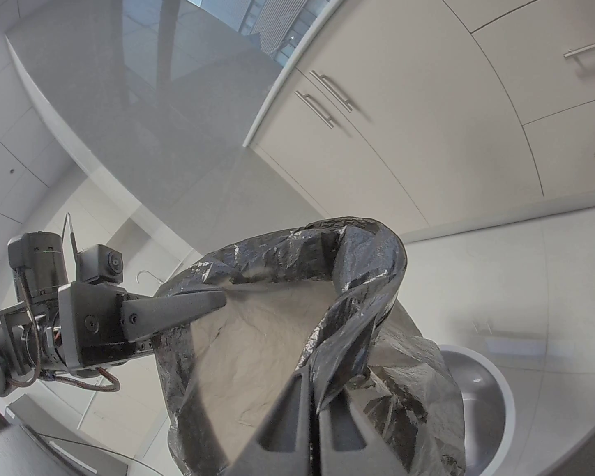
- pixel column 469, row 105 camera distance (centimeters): 34.7
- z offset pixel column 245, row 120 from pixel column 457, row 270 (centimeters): 29.8
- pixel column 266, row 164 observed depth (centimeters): 89.1
